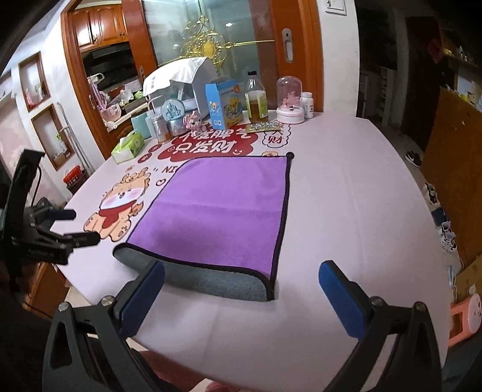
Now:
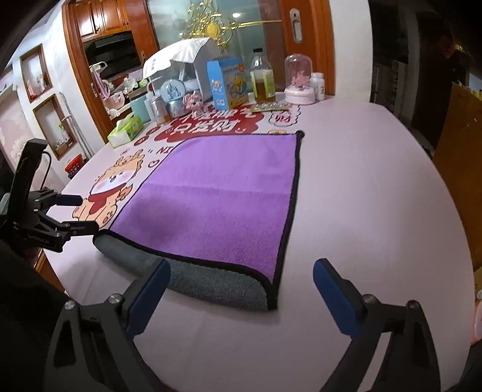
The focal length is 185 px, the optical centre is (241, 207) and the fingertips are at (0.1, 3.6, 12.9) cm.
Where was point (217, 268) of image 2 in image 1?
[227, 271]
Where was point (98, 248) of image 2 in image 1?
[118, 259]
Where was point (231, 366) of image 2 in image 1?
[242, 346]
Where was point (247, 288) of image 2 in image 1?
[251, 285]
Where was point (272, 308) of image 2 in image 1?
[270, 299]
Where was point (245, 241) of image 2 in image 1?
[248, 250]
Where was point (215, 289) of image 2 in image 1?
[227, 286]
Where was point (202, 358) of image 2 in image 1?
[219, 341]
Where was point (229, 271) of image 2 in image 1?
[237, 273]
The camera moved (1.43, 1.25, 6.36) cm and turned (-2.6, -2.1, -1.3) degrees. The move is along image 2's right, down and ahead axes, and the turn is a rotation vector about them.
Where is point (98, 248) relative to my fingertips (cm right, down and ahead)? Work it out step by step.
Same point in image 1: (118, 259)
Lens distortion: too large to triangulate
Depth by eye ≈ 23.2 cm
Right of the camera ≈ -23.8 cm
Down from the camera ≈ 6.7 cm
Offset = (right, down, depth) - fingertips = (-23.8, 6.7, 23.2) - (0.1, 3.6, 12.9) = (-23.9, 3.1, 10.3) cm
Would closing now pinch that exact spot? no
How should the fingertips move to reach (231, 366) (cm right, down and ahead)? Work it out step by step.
Same point in image 1: (242, 346)
Lens distortion: too large to triangulate
Depth by eye ≈ 12.9 cm
Right of the camera ≈ -1.0 cm
Down from the camera ≈ 15.3 cm
Offset = (right, down, depth) - fingertips = (-1.0, 15.3, 12.9) - (0.1, 3.6, 12.9) = (-1.1, 11.7, 0.0) cm
Would closing now pinch that exact spot? no
